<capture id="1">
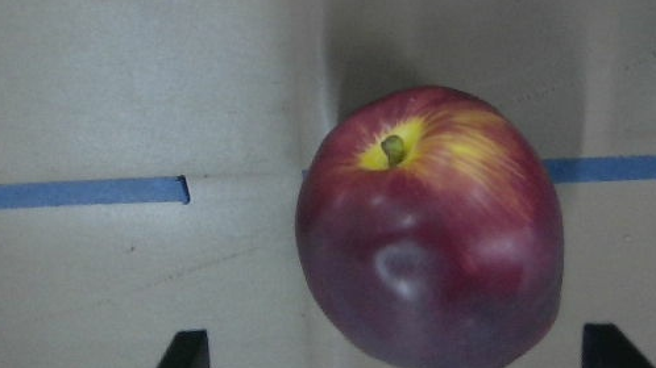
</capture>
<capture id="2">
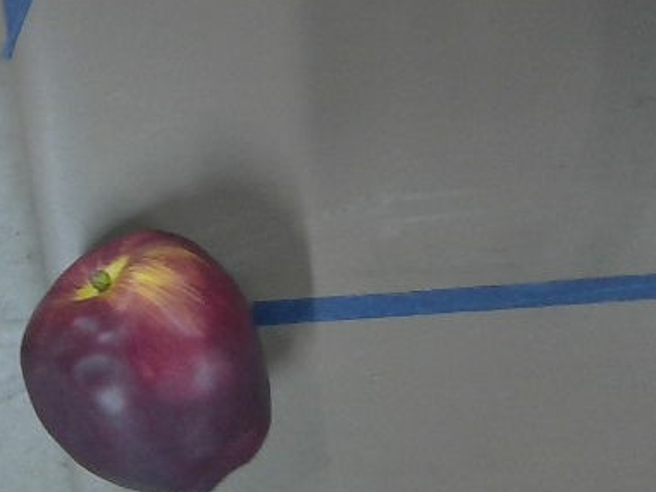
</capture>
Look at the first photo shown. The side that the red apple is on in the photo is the right.
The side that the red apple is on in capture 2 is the left.
